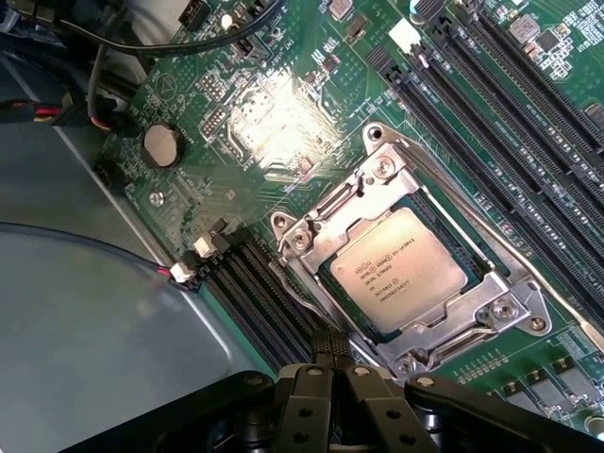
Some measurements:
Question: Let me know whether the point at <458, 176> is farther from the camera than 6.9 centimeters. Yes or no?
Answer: Yes.

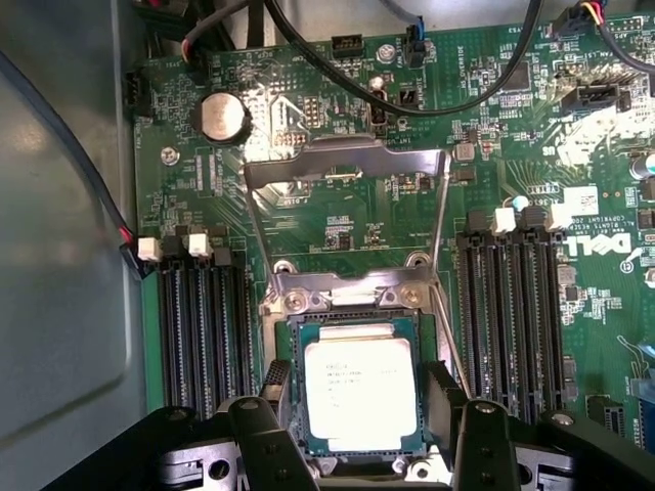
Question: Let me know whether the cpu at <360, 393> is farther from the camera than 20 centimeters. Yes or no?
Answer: No.

